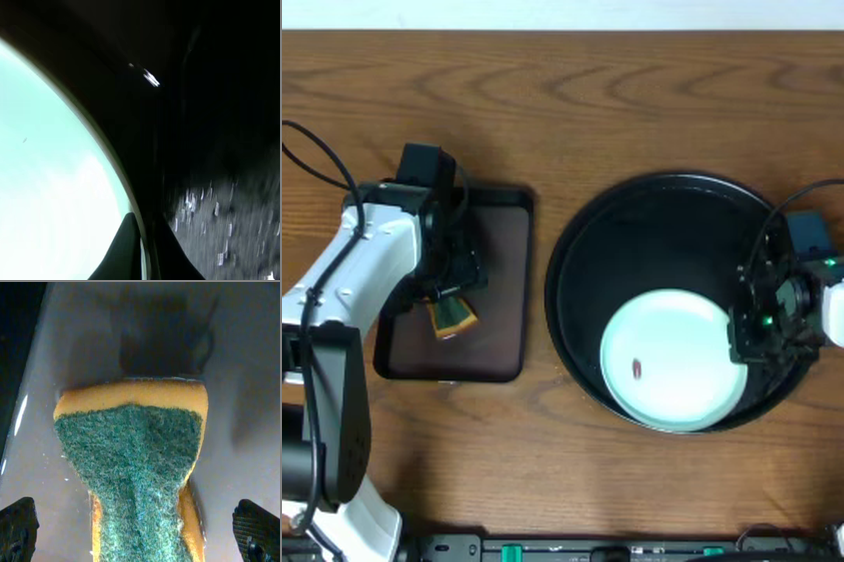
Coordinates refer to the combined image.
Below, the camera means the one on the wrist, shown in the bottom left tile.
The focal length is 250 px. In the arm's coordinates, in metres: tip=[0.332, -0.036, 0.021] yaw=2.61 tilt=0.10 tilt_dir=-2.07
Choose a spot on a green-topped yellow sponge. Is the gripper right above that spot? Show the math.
Green-topped yellow sponge: pixel (130, 461)
Spot straight below the gripper: (132, 511)
Offset right in the image ~ -0.001 m
Offset up in the image ~ 0.020 m
Image right, in the arm's axes = (cos(yaw), sin(yaw)) = (cos(2.61), sin(2.61)) = (-0.862, 0.507)
Image up, in the arm's axes = (-sin(yaw), cos(yaw)) = (-0.507, -0.862)
Move = offset right * image right + offset up * image up = -0.001 * (-0.862, 0.507) + 0.020 * (-0.507, -0.862) = (-0.009, -0.018) m
New position = tip + move = (0.332, -0.036) + (-0.009, -0.018) = (0.323, -0.054) m
Length of the move = sqrt((-0.009)**2 + (-0.018)**2) = 0.02012 m
Lined up (within 0.02 m)? 0.02012 >= 0.02, so no
